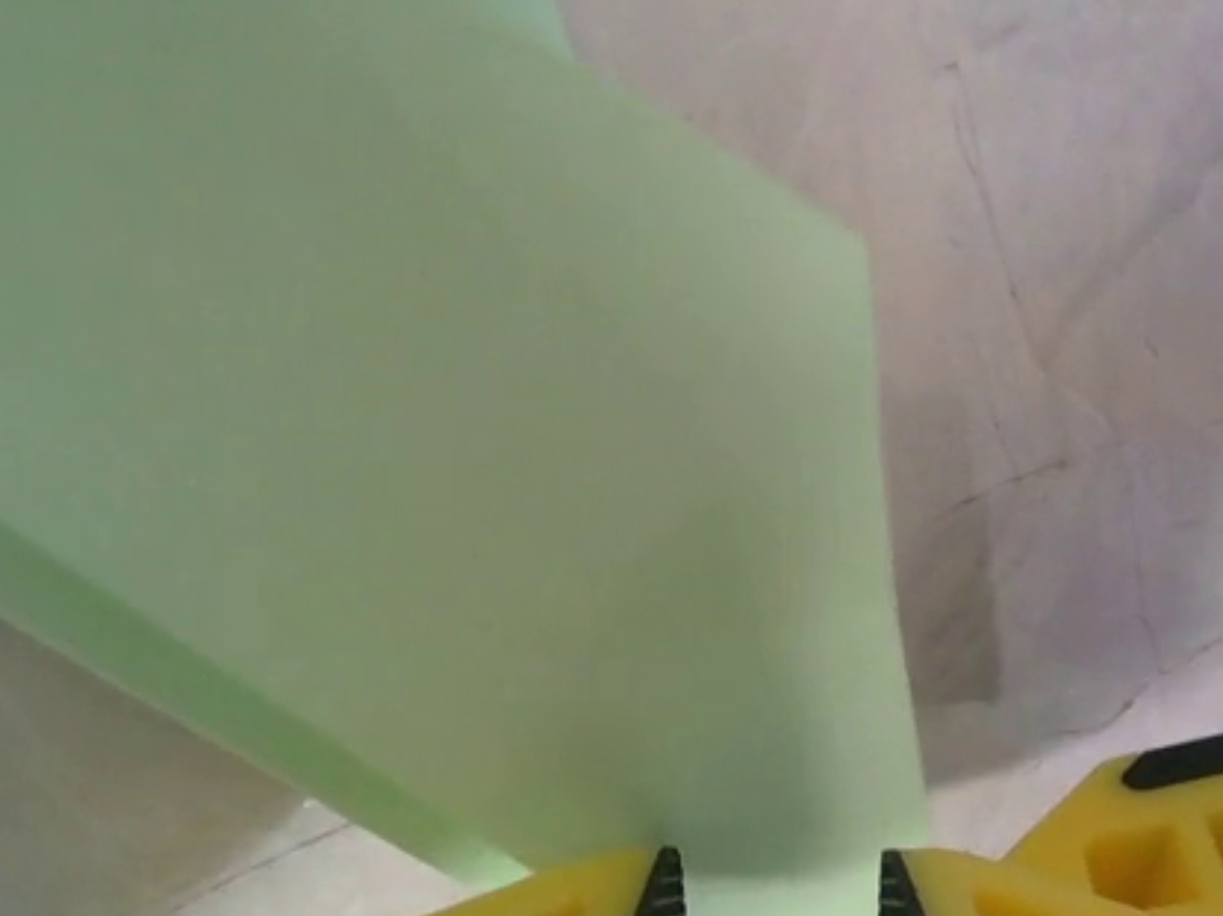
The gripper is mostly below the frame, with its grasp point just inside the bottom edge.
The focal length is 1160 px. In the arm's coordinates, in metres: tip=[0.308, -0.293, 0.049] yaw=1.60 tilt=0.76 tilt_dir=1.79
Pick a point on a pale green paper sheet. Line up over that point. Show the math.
Pale green paper sheet: pixel (319, 360)
Where the gripper would land: (603, 782)
Offset right in the picture: about -0.021 m
Offset up in the picture: about 0.044 m
Picture right, in the arm's axes = (cos(yaw), sin(yaw)) = (cos(1.60), sin(1.60)) = (-0.029, 1.000)
Picture up, in the arm's axes = (-sin(yaw), cos(yaw)) = (-1.000, -0.029)
Move = offset right * picture right + offset up * picture up = -0.021 * (-0.029, 1.000) + 0.044 * (-1.000, -0.029) = (-0.043, -0.022) m
Goal = tip + move = (0.308, -0.293) + (-0.043, -0.022) = (0.265, -0.315) m
Distance to move = sqrt((-0.043)^2 + (-0.022)^2) = 0.048 m
Lined up before moving (within 0.02 m)? 0.048 >= 0.02, so no
